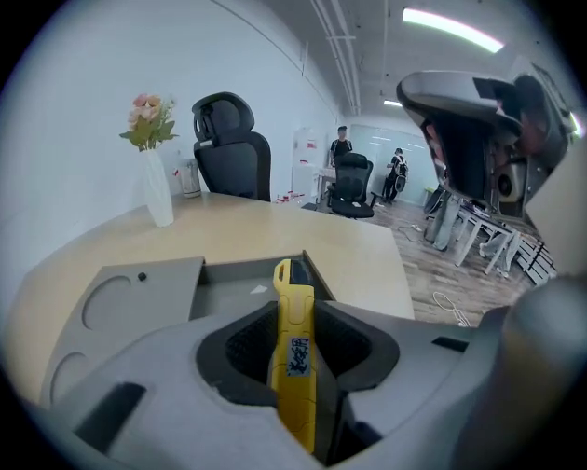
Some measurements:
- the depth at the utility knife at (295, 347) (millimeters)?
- 88 mm.
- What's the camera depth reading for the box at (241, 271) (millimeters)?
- 180 mm.
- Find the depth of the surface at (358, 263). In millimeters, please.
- 240 mm.
